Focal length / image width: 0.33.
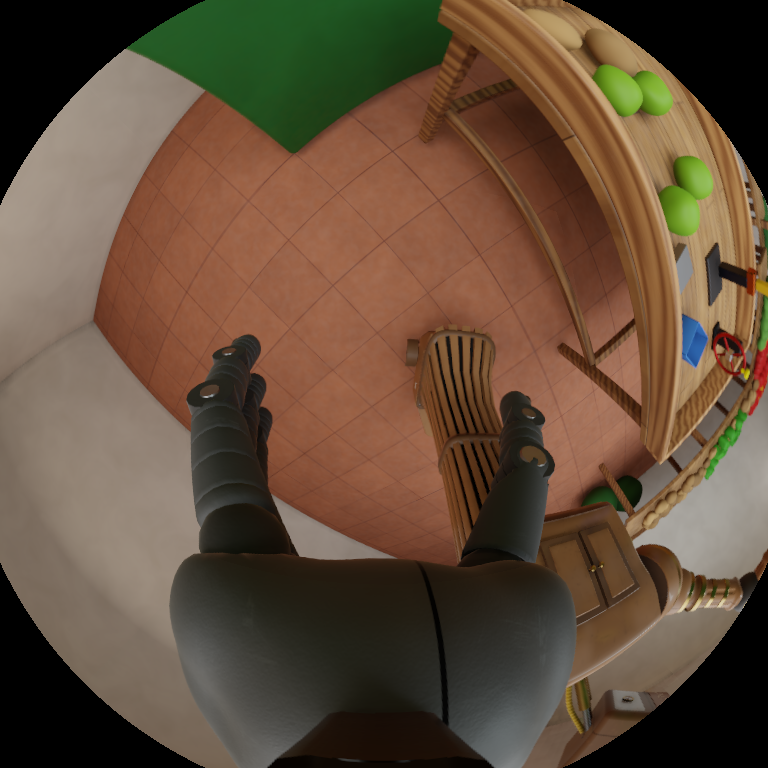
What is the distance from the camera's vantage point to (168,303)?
3.918ft

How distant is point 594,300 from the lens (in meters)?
1.17

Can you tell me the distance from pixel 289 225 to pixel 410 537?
2.99 m

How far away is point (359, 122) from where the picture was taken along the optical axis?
2.492 feet

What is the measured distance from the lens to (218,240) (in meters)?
1.04

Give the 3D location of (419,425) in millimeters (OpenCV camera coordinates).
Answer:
(233, 272, 1648)

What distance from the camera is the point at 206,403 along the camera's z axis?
0.206ft

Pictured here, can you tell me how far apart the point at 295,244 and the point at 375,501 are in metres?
2.04

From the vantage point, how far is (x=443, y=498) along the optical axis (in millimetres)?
2085

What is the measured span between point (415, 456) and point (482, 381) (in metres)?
0.97

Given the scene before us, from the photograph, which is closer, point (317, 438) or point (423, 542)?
point (317, 438)

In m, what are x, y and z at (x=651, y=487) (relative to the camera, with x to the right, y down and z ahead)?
(3.934, 1.522, 2.024)

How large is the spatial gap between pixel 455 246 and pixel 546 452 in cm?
126.1

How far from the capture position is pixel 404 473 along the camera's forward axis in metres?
1.90

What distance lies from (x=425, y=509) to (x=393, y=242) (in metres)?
2.17

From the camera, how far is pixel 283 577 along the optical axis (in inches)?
1.07

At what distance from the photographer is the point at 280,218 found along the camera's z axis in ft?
3.33

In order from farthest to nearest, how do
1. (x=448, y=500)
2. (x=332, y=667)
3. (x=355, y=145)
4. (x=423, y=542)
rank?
(x=423, y=542) > (x=355, y=145) > (x=448, y=500) > (x=332, y=667)

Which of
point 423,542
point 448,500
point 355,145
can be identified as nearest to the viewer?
point 448,500

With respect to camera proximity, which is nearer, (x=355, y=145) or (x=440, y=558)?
(x=355, y=145)

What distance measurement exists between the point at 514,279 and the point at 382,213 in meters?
0.76

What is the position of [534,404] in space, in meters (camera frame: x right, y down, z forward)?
(1.050, 0.143, 1.567)

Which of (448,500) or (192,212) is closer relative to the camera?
(448,500)
